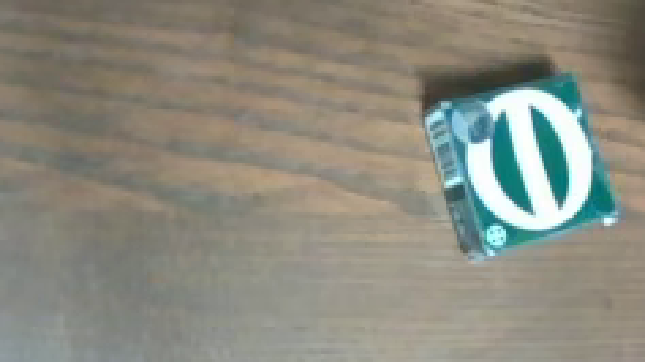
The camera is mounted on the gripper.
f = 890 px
Measured across, the small green box at x=513, y=145 comes to 2.5 in.
